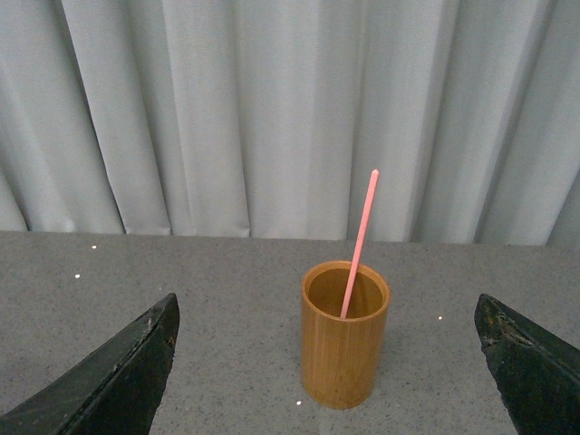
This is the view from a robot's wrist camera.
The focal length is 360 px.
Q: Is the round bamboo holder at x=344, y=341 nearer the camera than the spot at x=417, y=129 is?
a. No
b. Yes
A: b
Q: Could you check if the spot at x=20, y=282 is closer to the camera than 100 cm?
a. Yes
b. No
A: a
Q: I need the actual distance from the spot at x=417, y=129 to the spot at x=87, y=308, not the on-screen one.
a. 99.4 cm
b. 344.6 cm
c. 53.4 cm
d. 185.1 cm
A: c
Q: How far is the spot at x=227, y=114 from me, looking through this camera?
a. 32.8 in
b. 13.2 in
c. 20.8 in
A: c
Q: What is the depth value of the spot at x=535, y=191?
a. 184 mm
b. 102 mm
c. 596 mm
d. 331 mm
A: c
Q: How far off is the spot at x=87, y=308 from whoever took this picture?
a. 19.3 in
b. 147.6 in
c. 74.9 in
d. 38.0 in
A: a
